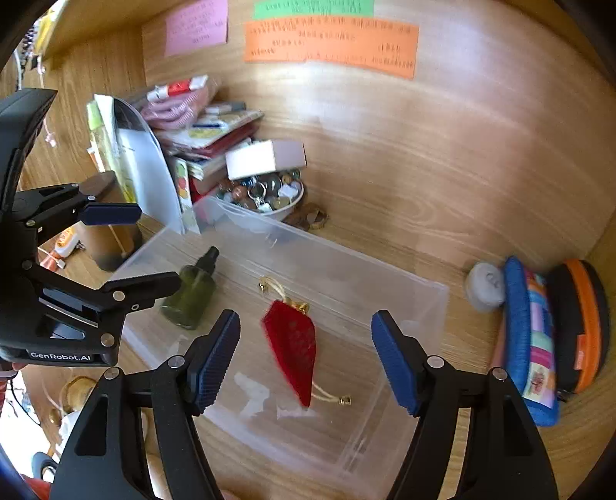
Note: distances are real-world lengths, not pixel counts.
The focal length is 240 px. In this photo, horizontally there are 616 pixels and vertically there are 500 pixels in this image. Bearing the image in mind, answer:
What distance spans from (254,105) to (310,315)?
27.4 cm

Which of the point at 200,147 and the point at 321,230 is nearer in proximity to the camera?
the point at 200,147

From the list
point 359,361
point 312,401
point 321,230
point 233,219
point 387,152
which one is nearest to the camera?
point 312,401

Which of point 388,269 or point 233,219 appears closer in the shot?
point 388,269

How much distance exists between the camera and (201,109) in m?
0.233

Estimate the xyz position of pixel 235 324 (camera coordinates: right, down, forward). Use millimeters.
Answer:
(-32, 32, 104)

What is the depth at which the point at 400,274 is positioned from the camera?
17.8 centimetres

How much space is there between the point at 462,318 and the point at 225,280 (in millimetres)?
282

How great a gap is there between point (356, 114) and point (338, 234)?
159mm

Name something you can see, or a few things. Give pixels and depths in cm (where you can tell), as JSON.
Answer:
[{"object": "blue pouch", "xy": [531, 339]}, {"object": "gold cord", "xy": [319, 396]}, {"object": "clear plastic bin", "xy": [435, 308]}, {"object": "orange-black case", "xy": [578, 323]}, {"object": "dark green spray bottle", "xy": [191, 287], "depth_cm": 20.3}]

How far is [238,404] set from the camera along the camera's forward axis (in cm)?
17.0

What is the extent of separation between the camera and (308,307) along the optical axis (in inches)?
9.30

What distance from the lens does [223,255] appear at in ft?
0.932

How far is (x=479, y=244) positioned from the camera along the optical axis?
245 millimetres

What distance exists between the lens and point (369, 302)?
22.0cm

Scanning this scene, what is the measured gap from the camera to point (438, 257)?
28.9 centimetres

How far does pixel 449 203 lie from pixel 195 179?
30.4 centimetres

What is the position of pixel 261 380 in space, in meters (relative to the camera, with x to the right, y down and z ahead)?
(-0.037, 0.110, 0.187)
